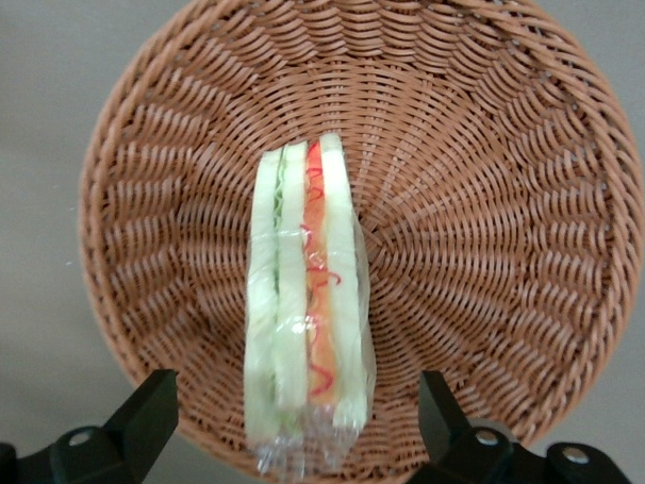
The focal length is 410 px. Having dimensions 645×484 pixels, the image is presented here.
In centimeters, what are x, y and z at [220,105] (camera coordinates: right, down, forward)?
(-5.9, -7.9, 24.2)

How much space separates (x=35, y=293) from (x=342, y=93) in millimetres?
256

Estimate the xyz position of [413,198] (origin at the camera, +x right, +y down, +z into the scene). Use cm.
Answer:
(5.5, -2.6, 24.8)

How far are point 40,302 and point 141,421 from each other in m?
0.232

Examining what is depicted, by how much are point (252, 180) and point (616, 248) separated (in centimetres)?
19.7

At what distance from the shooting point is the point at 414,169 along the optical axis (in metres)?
0.244

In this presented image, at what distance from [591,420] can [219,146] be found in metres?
0.311

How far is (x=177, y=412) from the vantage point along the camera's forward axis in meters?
0.151

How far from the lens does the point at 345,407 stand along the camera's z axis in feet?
0.516

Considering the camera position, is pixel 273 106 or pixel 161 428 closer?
pixel 161 428

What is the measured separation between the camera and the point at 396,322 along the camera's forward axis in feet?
0.873

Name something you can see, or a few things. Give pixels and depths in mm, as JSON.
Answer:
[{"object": "sandwich", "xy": [307, 302], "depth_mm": 172}]

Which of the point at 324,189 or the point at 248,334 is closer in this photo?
the point at 248,334

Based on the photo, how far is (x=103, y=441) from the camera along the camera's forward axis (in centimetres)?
10.6

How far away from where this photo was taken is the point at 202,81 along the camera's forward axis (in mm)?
222

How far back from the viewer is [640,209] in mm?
194

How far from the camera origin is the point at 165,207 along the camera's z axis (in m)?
0.255

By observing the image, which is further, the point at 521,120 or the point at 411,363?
the point at 411,363
